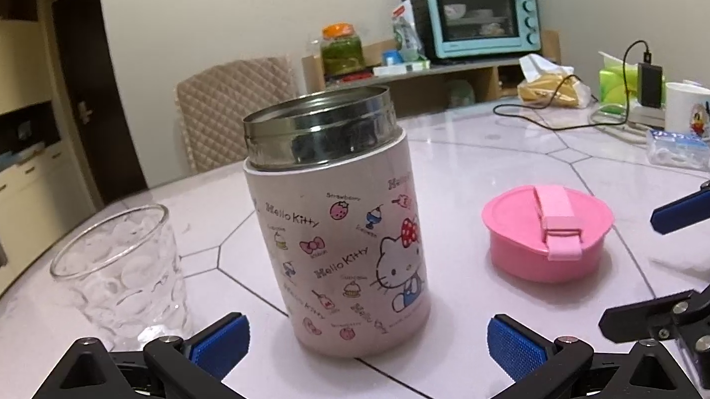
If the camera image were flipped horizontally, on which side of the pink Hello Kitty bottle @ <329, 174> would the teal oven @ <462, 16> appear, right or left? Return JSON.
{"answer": "left"}
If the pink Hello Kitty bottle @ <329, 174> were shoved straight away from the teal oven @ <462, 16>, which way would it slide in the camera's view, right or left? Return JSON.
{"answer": "left"}
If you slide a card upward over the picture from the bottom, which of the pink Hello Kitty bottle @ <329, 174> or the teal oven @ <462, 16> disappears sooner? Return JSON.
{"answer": "the pink Hello Kitty bottle"}
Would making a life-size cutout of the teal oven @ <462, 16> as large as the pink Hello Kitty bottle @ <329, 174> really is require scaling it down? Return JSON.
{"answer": "yes"}
